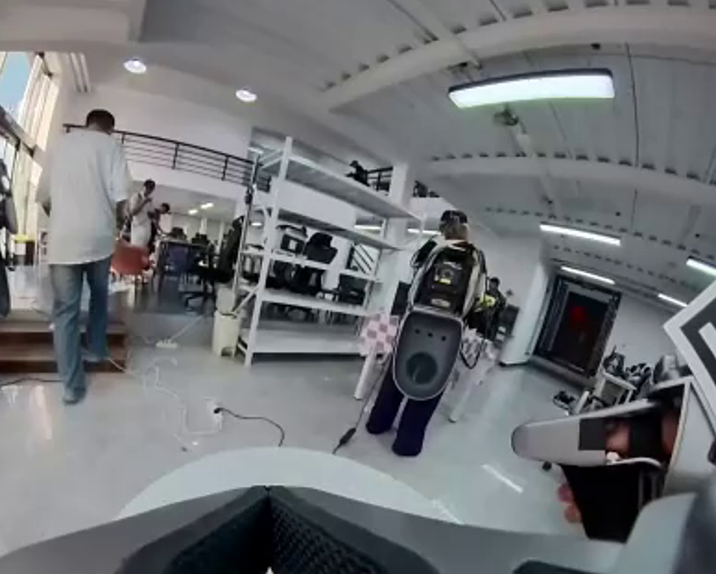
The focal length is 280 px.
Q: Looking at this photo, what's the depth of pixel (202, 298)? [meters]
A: 3.108
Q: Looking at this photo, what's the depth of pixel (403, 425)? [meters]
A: 1.584
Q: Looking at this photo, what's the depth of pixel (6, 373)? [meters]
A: 0.781
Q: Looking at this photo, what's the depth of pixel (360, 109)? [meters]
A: 3.098
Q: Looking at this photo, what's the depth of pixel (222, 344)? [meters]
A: 2.249
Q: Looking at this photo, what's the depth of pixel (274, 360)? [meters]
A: 2.467
